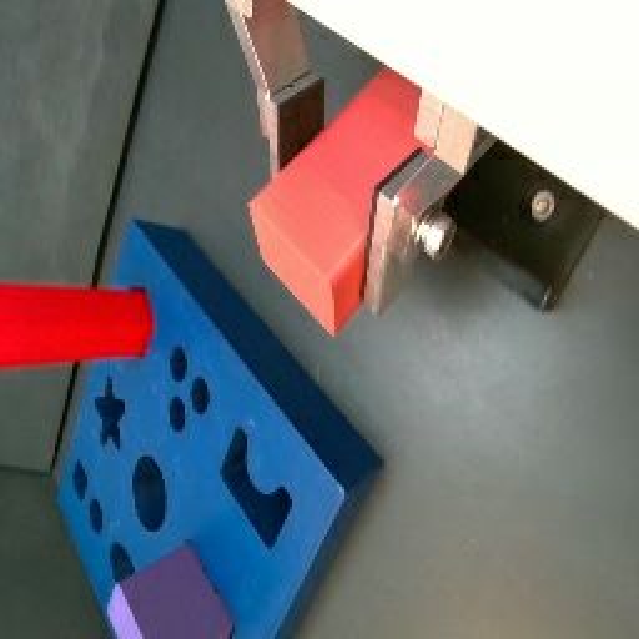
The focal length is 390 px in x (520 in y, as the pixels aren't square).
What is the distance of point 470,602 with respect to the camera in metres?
0.214

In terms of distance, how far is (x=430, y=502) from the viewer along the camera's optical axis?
22.6 centimetres

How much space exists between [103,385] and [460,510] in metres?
0.284

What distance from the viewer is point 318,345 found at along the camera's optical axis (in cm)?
26.8

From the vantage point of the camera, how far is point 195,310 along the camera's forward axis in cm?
26.2

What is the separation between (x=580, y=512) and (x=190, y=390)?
8.99 inches

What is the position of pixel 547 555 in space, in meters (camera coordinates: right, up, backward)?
(0.118, -0.088, -0.194)

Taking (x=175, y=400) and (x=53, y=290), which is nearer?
(x=53, y=290)

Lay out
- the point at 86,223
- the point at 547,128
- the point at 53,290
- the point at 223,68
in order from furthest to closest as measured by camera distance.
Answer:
the point at 86,223 → the point at 223,68 → the point at 53,290 → the point at 547,128

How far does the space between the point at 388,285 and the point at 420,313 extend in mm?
104

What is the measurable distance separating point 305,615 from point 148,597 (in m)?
0.108

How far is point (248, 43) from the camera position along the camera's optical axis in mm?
126

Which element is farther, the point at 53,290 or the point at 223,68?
the point at 223,68

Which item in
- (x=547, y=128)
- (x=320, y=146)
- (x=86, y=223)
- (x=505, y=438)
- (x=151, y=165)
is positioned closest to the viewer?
(x=547, y=128)

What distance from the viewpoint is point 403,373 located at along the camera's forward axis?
0.771 ft

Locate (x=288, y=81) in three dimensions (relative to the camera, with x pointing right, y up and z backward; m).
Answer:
(-0.008, 0.064, -0.138)

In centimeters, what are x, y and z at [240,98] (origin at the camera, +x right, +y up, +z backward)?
(-5.6, 13.2, -30.6)

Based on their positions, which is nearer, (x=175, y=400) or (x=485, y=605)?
(x=485, y=605)

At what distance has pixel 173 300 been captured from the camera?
275 millimetres

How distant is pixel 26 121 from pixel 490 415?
1.414ft

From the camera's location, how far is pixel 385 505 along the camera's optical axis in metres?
0.242

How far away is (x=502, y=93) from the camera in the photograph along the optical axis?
0.228ft

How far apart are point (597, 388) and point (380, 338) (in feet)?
0.365
